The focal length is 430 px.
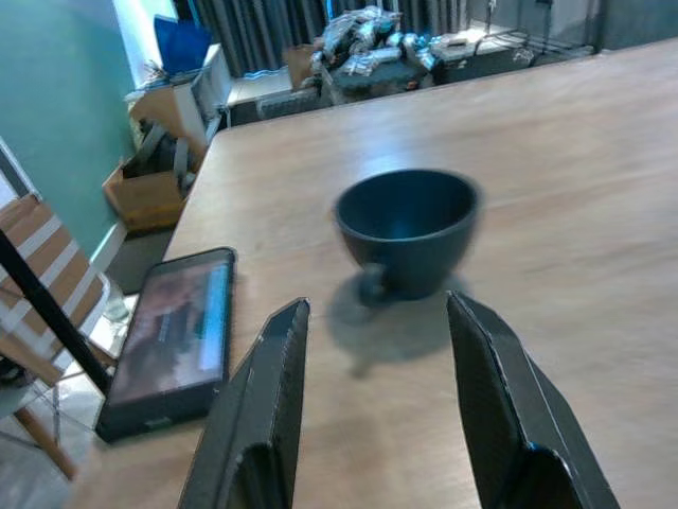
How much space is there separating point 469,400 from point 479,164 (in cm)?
39.3

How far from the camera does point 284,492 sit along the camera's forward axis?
2.49 inches

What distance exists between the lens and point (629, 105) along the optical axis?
0.502 metres

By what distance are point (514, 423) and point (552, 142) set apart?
457 mm

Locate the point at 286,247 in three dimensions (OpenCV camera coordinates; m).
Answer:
(-0.047, -0.005, 0.373)

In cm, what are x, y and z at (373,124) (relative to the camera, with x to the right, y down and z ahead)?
(4.5, -18.3, 61.4)

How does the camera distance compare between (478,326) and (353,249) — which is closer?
(478,326)

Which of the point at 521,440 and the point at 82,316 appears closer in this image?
the point at 521,440

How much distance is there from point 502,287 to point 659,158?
0.239m

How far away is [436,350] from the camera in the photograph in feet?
0.809

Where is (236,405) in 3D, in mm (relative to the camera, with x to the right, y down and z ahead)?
(-16, 24, 68)

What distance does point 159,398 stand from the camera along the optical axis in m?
0.244

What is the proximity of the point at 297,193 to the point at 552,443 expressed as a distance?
1.391 ft

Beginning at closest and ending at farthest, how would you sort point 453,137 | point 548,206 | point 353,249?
point 353,249 < point 548,206 < point 453,137

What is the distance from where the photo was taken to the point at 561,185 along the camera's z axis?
0.377m

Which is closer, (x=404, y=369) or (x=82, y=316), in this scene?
(x=404, y=369)

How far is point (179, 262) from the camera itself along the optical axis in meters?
0.366

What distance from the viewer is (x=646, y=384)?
20.9 centimetres

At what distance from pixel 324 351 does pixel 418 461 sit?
0.087m

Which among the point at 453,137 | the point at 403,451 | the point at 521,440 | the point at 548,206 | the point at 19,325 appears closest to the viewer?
the point at 521,440

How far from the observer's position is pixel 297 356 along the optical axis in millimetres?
84

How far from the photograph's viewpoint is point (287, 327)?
85mm

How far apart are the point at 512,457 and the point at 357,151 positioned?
49.9 centimetres
